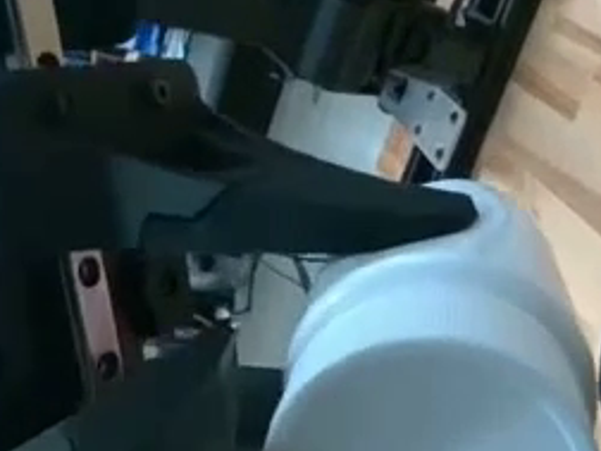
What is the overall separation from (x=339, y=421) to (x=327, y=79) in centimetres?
45.6

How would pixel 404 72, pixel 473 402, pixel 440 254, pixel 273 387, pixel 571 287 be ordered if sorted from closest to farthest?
pixel 473 402, pixel 440 254, pixel 273 387, pixel 571 287, pixel 404 72

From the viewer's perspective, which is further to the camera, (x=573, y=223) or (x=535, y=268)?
(x=573, y=223)

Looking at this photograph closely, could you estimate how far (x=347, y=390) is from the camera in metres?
0.081

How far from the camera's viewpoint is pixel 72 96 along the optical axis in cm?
13.7

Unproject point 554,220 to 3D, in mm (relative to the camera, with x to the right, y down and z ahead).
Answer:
(158, -3, 470)

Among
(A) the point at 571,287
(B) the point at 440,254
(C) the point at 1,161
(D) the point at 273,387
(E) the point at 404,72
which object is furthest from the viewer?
(E) the point at 404,72

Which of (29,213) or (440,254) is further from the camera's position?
(29,213)

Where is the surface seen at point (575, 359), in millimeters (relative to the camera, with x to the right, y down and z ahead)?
(32, 15, 88)

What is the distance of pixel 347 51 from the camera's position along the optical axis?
515mm

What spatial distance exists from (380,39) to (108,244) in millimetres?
419

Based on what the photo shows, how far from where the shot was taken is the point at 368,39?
1.701 feet

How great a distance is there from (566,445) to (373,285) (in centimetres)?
3.0

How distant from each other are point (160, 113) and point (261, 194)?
41 millimetres

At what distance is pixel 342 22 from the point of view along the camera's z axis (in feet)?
1.664

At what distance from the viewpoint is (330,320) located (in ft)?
0.303

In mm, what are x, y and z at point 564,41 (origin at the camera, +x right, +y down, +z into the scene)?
(173, -121, 496)

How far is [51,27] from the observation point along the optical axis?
0.148m

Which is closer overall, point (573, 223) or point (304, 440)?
point (304, 440)

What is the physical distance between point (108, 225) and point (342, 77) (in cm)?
40.7

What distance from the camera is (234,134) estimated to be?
0.525 feet

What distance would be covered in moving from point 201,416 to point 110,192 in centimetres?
5.6

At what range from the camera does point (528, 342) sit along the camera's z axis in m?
0.080
